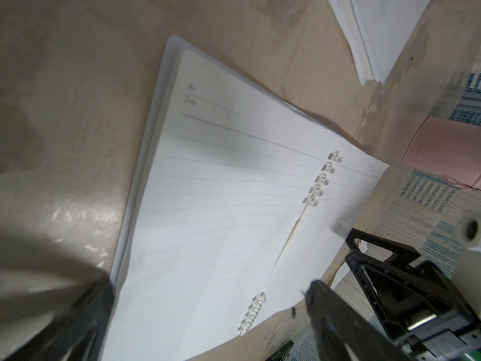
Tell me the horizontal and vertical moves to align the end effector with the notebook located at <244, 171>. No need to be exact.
Go 0.02 metres to the right and 0.04 metres up.
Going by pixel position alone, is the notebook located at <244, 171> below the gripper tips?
No.
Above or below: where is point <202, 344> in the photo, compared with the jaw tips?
Point <202, 344> appears below the jaw tips in the photo.
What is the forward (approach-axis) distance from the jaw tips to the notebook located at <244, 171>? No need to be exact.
Close to 0.04 metres.
